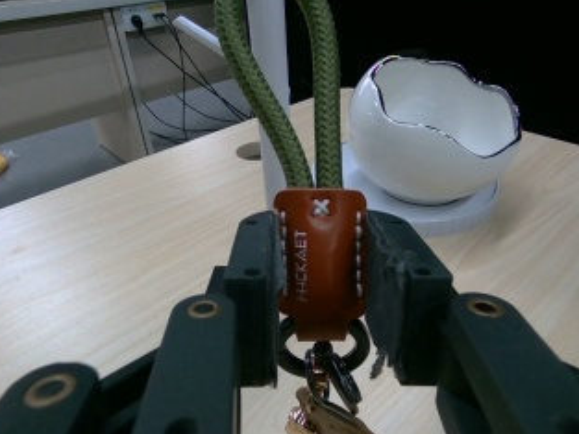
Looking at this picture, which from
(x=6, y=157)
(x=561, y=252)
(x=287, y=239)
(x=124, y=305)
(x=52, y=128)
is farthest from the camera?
(x=6, y=157)

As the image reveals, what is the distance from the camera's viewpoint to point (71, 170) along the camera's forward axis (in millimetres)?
1807

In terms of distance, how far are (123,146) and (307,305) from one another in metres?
1.845

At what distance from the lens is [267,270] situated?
77 mm

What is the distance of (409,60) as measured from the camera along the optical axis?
321mm

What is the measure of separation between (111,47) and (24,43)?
25.7 cm

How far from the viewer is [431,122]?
366 millimetres

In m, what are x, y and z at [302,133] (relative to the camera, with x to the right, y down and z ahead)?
(0.016, -0.102, 0.492)

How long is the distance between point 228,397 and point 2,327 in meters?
0.275

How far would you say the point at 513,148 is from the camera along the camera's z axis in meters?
0.287

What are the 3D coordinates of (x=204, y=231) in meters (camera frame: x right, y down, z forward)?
(-0.071, 0.012, 0.336)

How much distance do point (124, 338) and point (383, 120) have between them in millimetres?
222

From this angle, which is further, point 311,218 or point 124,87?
point 124,87

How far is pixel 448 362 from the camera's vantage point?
74 millimetres

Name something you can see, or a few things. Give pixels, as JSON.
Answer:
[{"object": "rope", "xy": [269, 96]}]

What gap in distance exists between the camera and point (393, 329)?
8.0 centimetres

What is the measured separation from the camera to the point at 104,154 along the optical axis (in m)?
1.937

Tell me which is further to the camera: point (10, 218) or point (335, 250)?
point (10, 218)
